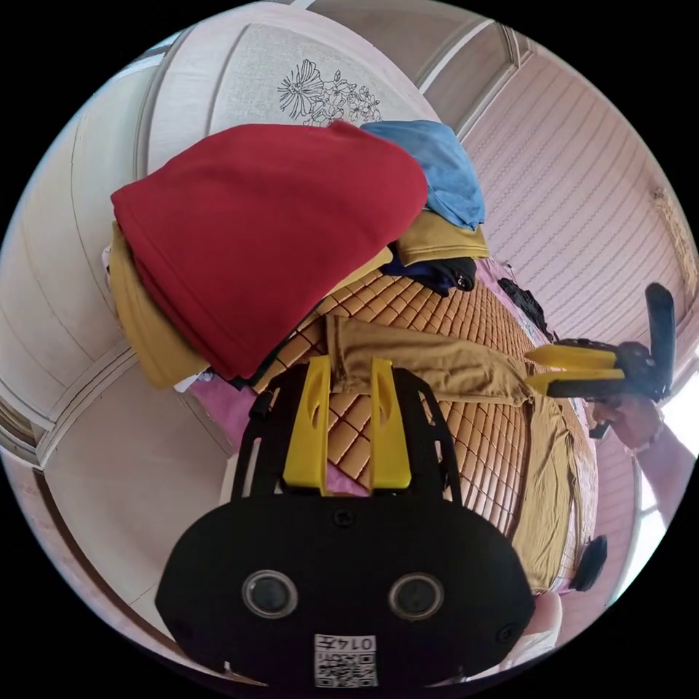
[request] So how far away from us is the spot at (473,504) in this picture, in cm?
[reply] 22.6
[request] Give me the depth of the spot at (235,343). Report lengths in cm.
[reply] 14.9
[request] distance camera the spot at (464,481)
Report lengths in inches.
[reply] 9.4
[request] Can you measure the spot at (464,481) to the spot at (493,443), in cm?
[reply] 11.7
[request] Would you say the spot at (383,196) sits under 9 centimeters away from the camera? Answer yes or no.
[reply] no
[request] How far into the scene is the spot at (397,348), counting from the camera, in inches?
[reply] 12.4
